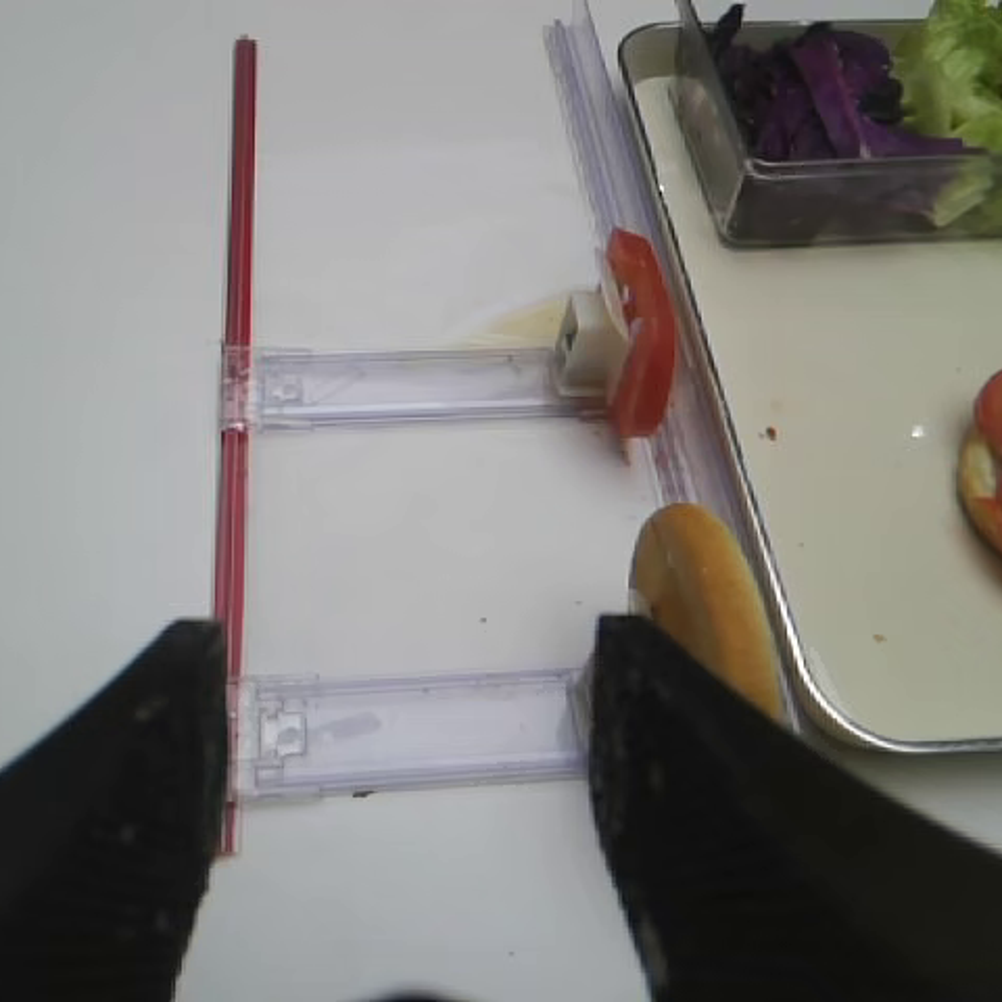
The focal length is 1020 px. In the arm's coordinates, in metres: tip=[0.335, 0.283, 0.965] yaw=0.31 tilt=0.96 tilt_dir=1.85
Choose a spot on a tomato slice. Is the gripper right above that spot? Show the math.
Tomato slice: at (637, 362)
Spot straight below the gripper: (378, 950)
Error right in the image ≈ 0.091 m
Error up in the image ≈ 0.181 m
Image right, in the arm's axes = (cos(yaw), sin(yaw)) = (cos(0.31), sin(0.31)) = (0.952, 0.305)
Image up, in the arm's axes = (-sin(yaw), cos(yaw)) = (-0.305, 0.952)
Move = error right × image right + error up × image up = 0.091 × (0.952, 0.305) + 0.181 × (-0.305, 0.952) = (0.031, 0.200) m
Goal = tip + move = (0.335, 0.283) + (0.031, 0.200) = (0.366, 0.483) m
Length of the move = √(0.031² + 0.200²) = 0.202 m
Lined up (within 0.02 m)? 0.202 ≥ 0.02, so no
